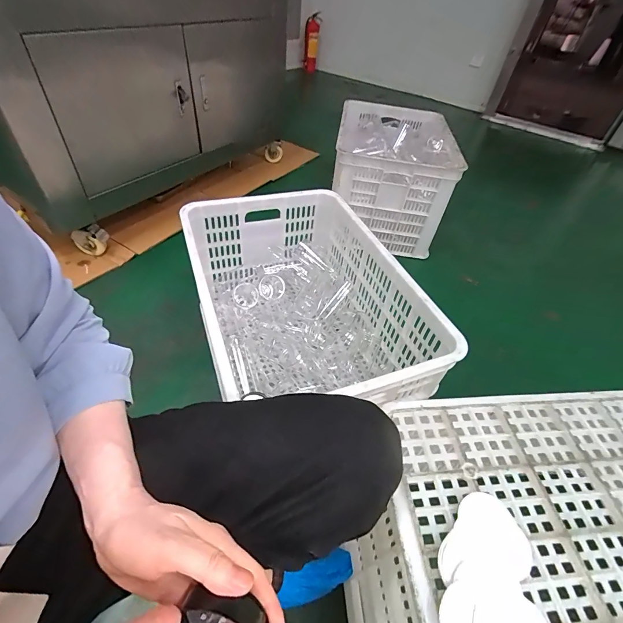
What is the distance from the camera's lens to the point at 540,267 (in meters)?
1.428

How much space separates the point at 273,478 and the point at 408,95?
2.728 meters

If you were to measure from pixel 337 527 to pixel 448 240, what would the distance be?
1324 mm

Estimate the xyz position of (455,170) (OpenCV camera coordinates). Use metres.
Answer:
(0.422, -0.413, 0.997)

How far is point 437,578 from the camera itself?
0.337 metres

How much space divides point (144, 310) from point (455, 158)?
1061 mm

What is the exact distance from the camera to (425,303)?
2.161 feet

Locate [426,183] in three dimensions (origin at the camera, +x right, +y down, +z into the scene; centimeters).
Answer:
(35.8, -40.0, 106.0)

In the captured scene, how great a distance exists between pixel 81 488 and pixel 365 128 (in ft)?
4.609

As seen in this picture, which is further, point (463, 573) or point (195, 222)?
point (195, 222)

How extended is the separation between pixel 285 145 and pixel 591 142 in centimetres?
176.7

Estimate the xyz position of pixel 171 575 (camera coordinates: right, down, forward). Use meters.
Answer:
(-0.112, 0.212, 0.272)

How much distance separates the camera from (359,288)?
892 millimetres

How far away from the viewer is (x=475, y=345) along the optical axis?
68.24 inches

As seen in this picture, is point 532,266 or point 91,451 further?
point 532,266

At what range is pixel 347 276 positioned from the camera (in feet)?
3.096

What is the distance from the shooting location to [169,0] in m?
0.884

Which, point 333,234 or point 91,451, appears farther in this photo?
point 333,234

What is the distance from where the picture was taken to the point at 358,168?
1047 mm

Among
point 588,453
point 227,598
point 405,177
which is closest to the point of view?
point 227,598

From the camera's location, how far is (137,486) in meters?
0.284

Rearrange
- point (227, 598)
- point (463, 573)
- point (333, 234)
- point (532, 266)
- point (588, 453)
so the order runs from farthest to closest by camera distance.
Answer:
1. point (532, 266)
2. point (333, 234)
3. point (588, 453)
4. point (463, 573)
5. point (227, 598)

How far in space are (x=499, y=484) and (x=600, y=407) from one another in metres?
0.217
